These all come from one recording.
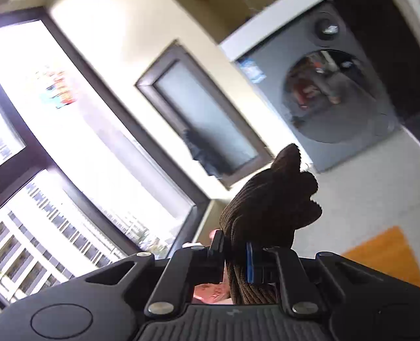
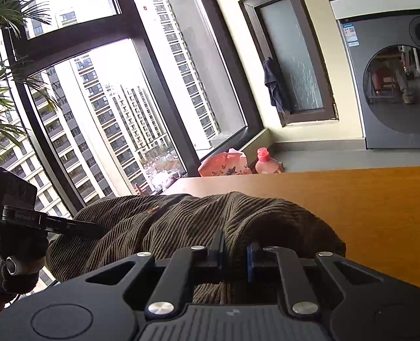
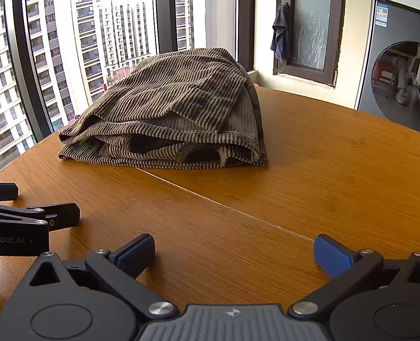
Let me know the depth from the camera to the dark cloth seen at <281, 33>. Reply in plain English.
Depth: 4.6 feet.
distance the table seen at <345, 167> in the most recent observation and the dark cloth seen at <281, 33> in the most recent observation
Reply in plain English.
The distance is about 5.1 feet.
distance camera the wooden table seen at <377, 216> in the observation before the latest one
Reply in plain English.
Its depth is about 0.9 feet.
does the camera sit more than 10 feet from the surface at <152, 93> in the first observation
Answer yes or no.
No
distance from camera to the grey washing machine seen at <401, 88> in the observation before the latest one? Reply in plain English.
Maybe 3.4 feet.
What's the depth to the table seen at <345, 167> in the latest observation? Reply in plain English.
Roughly 0.6 feet.
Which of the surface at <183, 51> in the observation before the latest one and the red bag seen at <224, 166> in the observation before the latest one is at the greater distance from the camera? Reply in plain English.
I think the surface at <183, 51> in the observation before the latest one.
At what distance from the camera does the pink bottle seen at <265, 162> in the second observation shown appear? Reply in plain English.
That's 4.1 feet.
